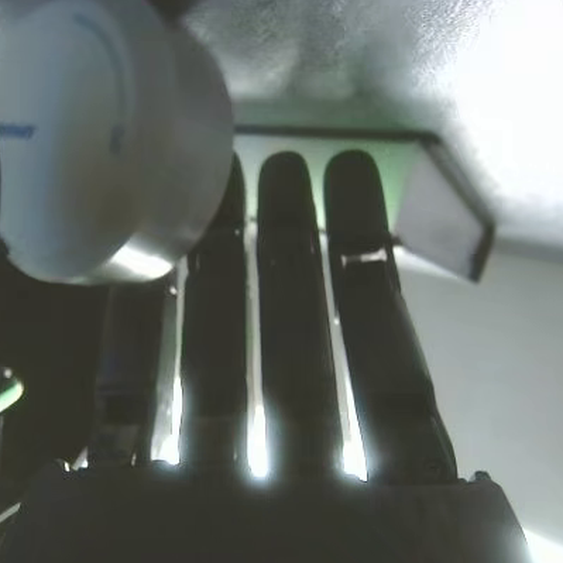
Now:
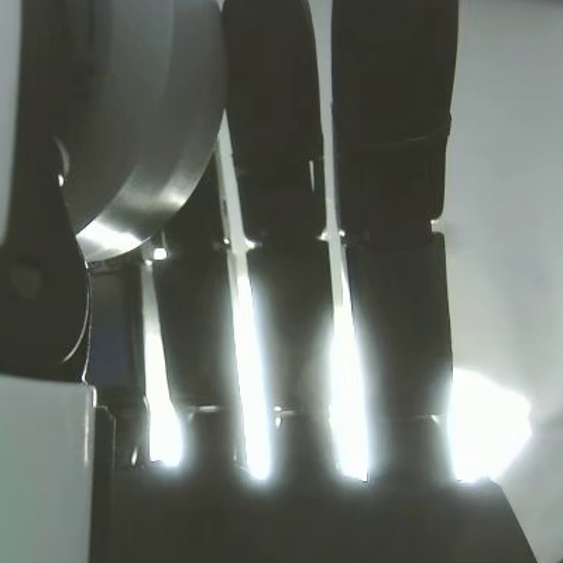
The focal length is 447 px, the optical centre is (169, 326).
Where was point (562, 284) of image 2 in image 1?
out of view
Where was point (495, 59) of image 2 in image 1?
out of view
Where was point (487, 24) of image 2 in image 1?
[555, 287]
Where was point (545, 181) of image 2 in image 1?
out of view
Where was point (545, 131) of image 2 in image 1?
out of view
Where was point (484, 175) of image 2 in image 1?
out of view
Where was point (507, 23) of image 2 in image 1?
out of view
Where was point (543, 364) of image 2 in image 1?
out of view
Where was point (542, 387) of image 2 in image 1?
out of view
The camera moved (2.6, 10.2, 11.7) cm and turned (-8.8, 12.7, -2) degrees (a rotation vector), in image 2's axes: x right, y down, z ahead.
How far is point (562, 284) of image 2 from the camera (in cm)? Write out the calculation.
Match in image 1: out of view, so can't triangulate
Depth by eye ≈ 25.3 cm
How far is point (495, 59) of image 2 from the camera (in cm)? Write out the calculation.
Match in image 1: out of view, so can't triangulate
Depth by eye ≈ 24.7 cm
